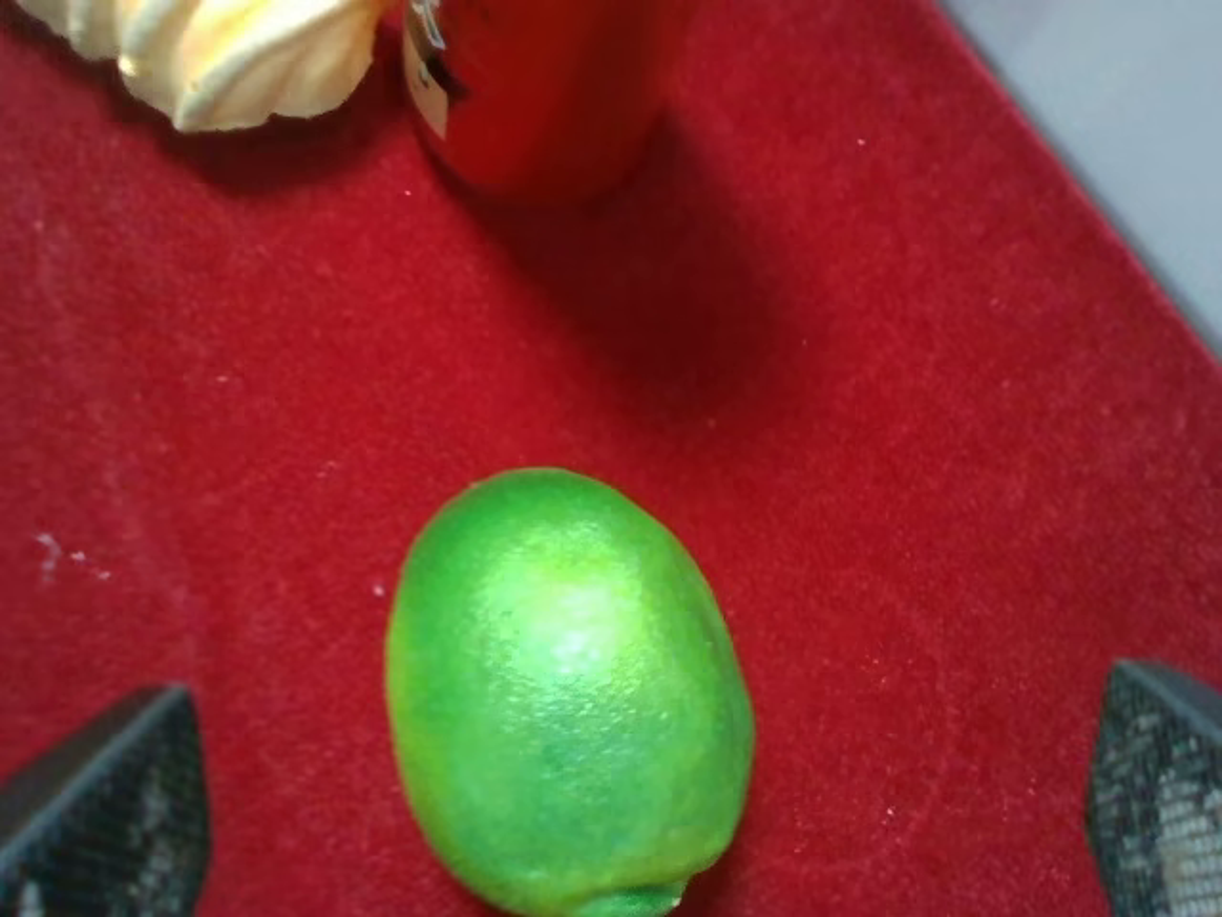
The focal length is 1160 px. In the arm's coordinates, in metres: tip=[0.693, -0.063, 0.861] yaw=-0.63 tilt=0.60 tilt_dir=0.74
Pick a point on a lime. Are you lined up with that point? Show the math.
Lime: pixel (568, 690)
Where the gripper would land if lowered vertically: (559, 728)
Offset right in the image ≈ 0.001 m
Offset up in the image ≈ 0.006 m
Image right, in the arm's axes = (cos(yaw), sin(yaw)) = (cos(-0.63), sin(-0.63)) = (0.808, -0.589)
Image up, in the arm's axes = (-sin(yaw), cos(yaw)) = (0.589, 0.808)
Move = offset right * image right + offset up * image up = 0.001 * (0.808, -0.589) + 0.006 * (0.589, 0.808) = (0.004, 0.004) m
Target = tip + move = (0.693, -0.063) + (0.004, 0.004) = (0.697, -0.059) m
Distance to move = sqrt(0.004^2 + 0.004^2) = 0.006 m
Lined up (within 0.02 m)? 0.006 < 0.02, so yes
